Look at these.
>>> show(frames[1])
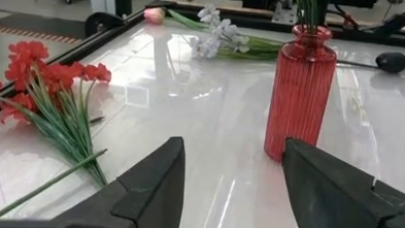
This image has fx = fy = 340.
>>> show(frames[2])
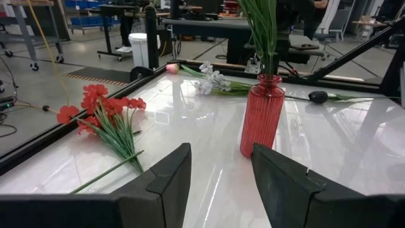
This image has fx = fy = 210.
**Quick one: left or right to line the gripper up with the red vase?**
right

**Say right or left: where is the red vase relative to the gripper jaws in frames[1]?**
right

